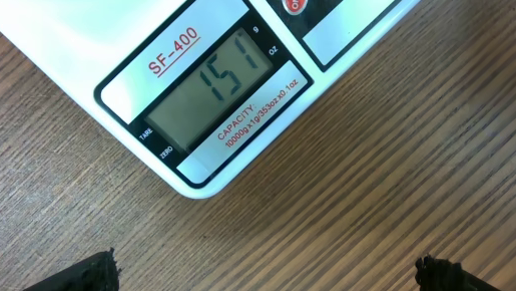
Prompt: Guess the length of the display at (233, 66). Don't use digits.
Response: Five centimetres.

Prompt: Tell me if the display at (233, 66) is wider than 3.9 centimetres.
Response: No.

